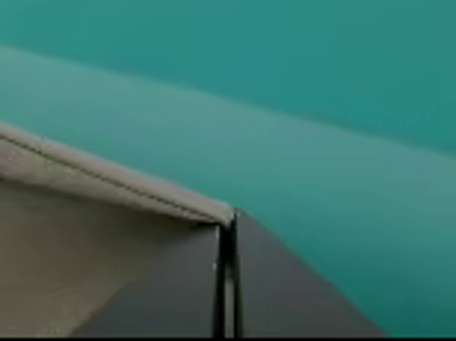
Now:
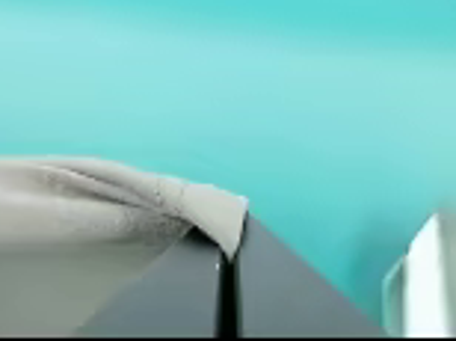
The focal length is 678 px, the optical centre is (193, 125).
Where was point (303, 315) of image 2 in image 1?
on the gripper
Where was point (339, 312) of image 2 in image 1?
on the gripper
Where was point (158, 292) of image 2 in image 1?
on the gripper
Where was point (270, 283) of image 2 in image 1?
on the gripper
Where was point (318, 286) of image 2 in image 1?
on the gripper
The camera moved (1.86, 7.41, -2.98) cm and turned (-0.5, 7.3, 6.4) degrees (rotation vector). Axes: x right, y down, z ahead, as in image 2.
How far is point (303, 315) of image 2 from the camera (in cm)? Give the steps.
Same point in image 1: it moves with the camera, so can't triangulate
Depth: about 11.2 cm
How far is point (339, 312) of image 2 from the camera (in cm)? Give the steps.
Same point in image 1: it moves with the camera, so can't triangulate
Depth: about 11.4 cm
